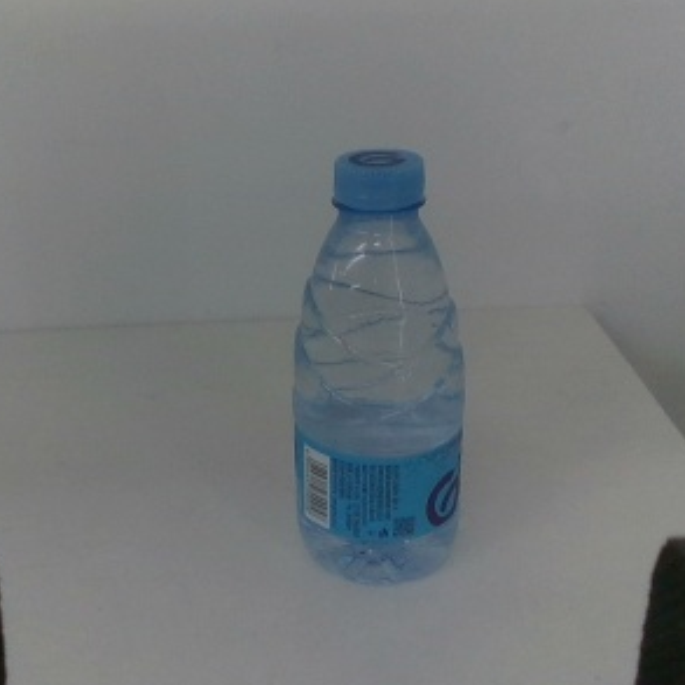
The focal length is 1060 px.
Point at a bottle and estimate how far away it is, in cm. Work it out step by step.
Pixel: (377, 351)
Edges: (378, 150), (378, 583)
Span in the image = 583 - 150 = 433 px
Physical span: about 17.0 cm
Depth = focal length * physical span / span in the image = 1060 * 17.0 / 433 = 41.6 cm
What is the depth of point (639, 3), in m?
0.577
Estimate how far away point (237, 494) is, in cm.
48.9
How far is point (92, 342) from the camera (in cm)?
63.7
